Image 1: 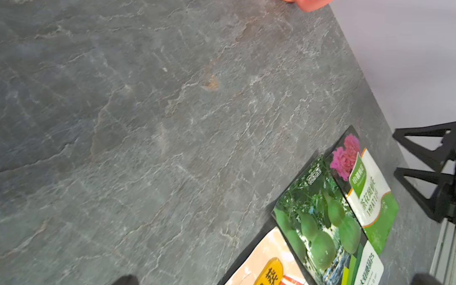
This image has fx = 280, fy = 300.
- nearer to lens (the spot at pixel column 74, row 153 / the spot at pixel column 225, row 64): the spot at pixel column 74, row 153
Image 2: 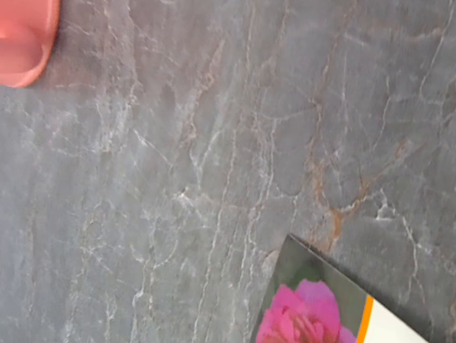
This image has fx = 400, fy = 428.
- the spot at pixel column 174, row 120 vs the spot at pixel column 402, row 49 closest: the spot at pixel column 402, row 49
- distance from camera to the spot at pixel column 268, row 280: 0.17 m
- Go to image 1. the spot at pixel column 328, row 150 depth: 0.36 m
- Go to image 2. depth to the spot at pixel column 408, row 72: 0.12 m
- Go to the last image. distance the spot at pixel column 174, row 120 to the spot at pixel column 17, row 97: 0.16 m
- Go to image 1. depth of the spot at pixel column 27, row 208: 0.19 m
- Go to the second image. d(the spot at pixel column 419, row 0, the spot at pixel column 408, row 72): 0.02 m
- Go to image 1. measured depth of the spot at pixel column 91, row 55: 0.24 m
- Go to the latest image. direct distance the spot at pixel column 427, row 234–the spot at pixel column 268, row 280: 0.07 m
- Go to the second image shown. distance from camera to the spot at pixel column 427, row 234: 0.12 m
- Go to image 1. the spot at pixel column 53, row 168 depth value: 0.21 m
